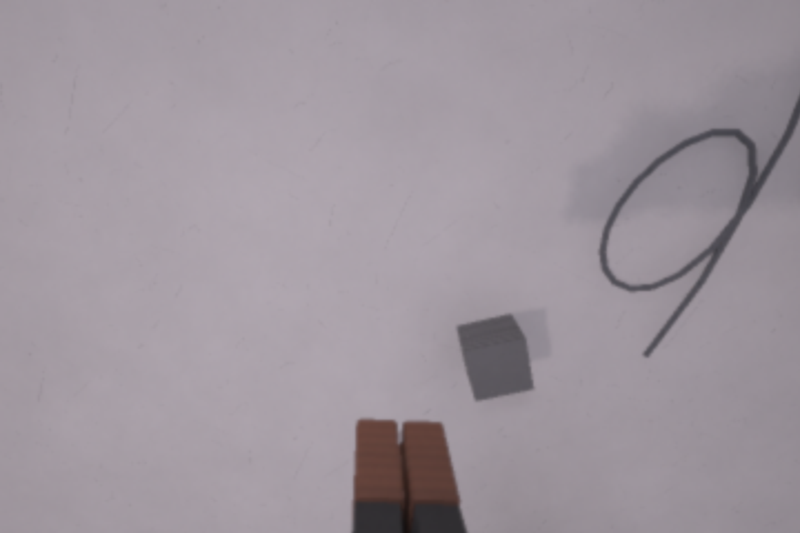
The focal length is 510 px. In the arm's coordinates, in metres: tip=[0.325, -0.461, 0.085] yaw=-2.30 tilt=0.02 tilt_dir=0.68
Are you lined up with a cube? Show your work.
Cube: at (496, 356)
Where the gripper would land: (385, 245)
Gap right in the image ≈ 0.058 m
Gap up in the image ≈ -0.046 m
Image right, in the arm's axes = (cos(yaw), sin(yaw)) = (cos(-2.30), sin(-2.30)) = (-0.666, -0.746)
Image up, in the arm's axes = (-sin(yaw), cos(yaw)) = (0.746, -0.666)
Move = gap right × image right + gap up × image up = 0.058 × (-0.666, -0.746) + (-0.046) × (0.746, -0.666) = (-0.073, -0.013) m
Goal = tip + move = (0.325, -0.461) + (-0.073, -0.013) = (0.252, -0.474) m
Distance to move = √((-0.073)² + (-0.013)²) = 0.074 m
Lined up (within 0.02 m)? 0.074 ≥ 0.02, so no
